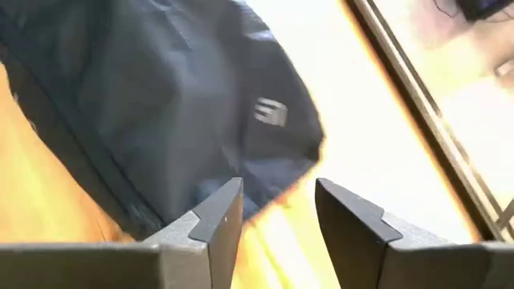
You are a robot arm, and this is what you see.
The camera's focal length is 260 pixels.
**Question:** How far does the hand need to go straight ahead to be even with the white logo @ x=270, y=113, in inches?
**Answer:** Around 6.1 in forward.

